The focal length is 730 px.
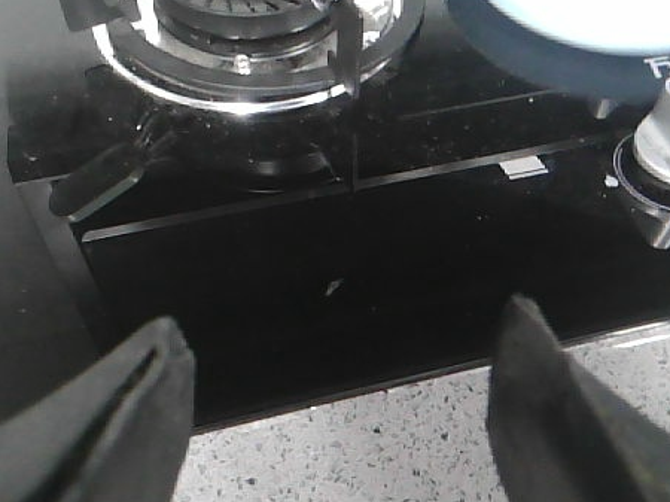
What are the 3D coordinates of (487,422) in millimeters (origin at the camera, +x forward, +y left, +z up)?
(125, -26, -29)

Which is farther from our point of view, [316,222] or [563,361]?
[316,222]

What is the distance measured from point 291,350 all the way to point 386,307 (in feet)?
0.14

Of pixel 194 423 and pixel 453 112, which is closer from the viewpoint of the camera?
pixel 194 423

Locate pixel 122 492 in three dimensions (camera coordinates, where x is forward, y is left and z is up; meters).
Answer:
(0.090, 0.025, -0.029)

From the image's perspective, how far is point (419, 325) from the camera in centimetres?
29.3

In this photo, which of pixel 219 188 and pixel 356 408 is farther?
pixel 219 188

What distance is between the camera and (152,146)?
350 millimetres

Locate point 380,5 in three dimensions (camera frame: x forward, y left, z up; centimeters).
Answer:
(40.0, -2.5, 13.7)

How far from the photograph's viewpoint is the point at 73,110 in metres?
0.36

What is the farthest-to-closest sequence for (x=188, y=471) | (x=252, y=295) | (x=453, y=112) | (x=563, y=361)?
(x=453, y=112), (x=252, y=295), (x=188, y=471), (x=563, y=361)

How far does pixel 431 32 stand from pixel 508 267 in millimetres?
159

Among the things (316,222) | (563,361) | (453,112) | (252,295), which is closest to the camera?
(563,361)

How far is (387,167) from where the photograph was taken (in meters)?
0.34

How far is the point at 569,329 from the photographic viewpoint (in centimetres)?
29.1

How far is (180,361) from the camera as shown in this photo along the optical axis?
0.355 feet

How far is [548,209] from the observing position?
1.069 feet

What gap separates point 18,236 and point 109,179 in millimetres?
45

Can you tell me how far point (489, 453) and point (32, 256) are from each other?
0.20 meters

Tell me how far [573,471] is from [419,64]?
320 mm

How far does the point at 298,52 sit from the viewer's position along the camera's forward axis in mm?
370

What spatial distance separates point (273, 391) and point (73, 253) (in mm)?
108

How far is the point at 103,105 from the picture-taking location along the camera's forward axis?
36.6cm
